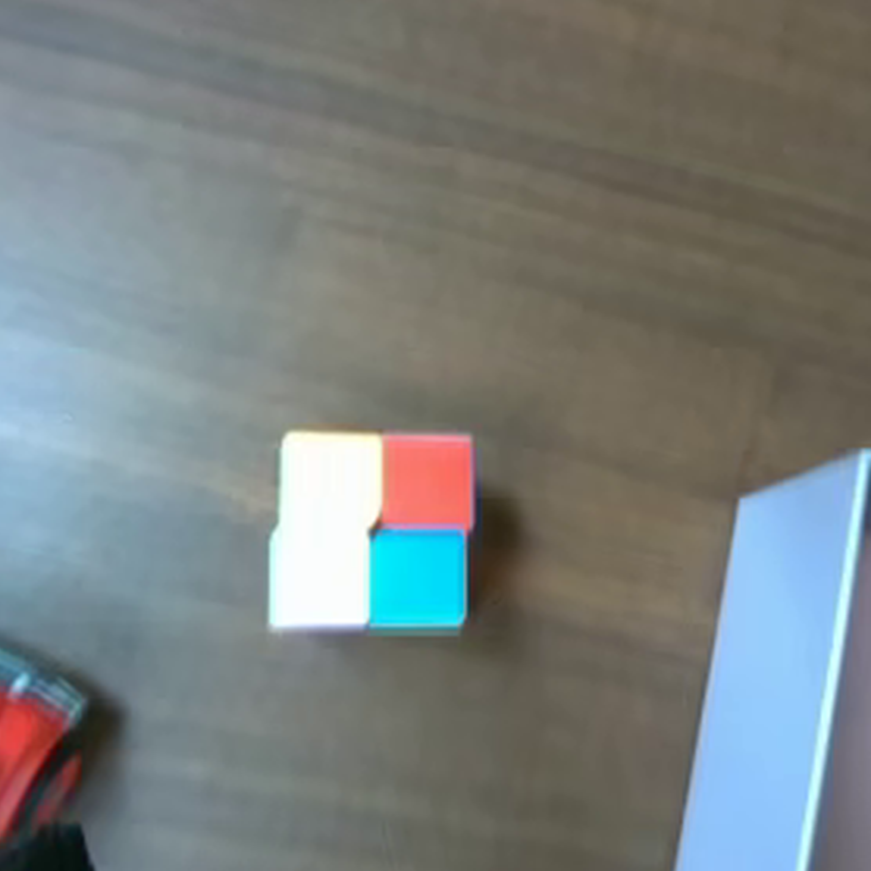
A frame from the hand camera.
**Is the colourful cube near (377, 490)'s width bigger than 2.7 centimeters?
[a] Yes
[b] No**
[a] Yes

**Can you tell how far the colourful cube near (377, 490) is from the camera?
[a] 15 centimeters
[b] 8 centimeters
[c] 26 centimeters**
[c] 26 centimeters

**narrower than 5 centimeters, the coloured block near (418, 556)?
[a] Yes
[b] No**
[a] Yes

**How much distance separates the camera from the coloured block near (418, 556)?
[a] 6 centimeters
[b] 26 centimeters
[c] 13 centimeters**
[b] 26 centimeters

